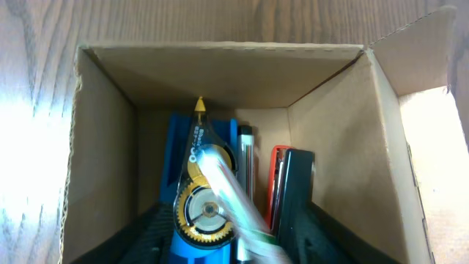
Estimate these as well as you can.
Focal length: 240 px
Q1. For the cardboard at [313, 92], what's the left/right correction for the gripper, in m? A rough figure will do. Just the number. Count right as positive.
A1. +0.06

Q2. How far ahead along the tool axis is the cardboard at [313, 92] from the TCP, in m? A rough figure will do. Just the number.
A2. 0.10

